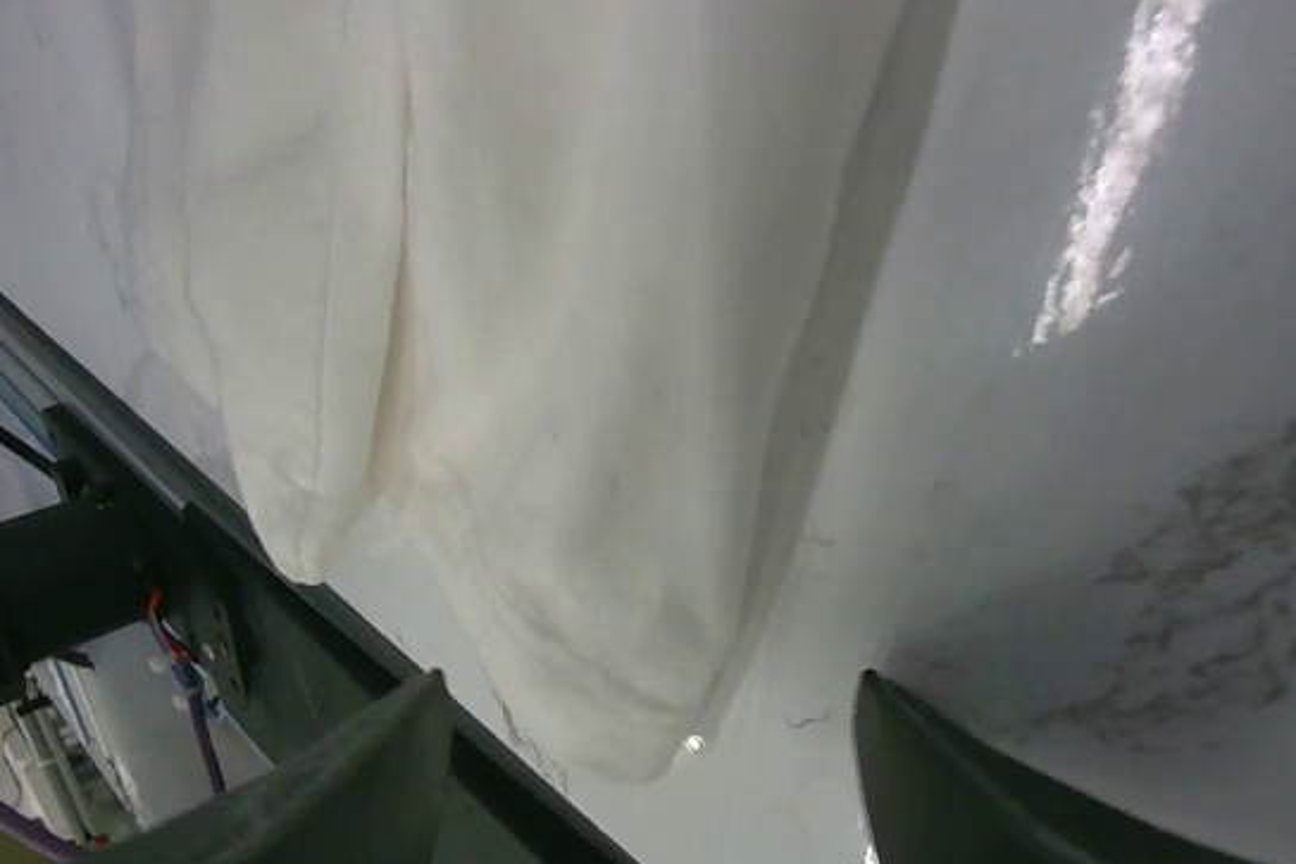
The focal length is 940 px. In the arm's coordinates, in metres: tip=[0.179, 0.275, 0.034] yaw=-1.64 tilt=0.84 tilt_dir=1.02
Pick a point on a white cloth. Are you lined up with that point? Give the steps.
White cloth: at (480, 258)
Where the gripper would land, going straight down: (757, 632)
Error right in the picture ≈ -0.069 m
Error up in the picture ≈ 0.055 m
Picture right, in the arm's axes = (cos(yaw), sin(yaw)) = (cos(-1.64), sin(-1.64)) = (-0.069, -0.998)
Picture up, in the arm's axes = (-sin(yaw), cos(yaw)) = (0.998, -0.069)
Move = error right · picture right + error up · picture up = -0.069 · (-0.069, -0.998) + 0.055 · (0.998, -0.069) = (0.060, 0.065) m
Goal = tip + move = (0.179, 0.275) + (0.060, 0.065) = (0.239, 0.340) m
Length of the move = √(0.060² + 0.065²) = 0.088 m
Lined up (within 0.02 m)? 0.088 ≥ 0.02, so no
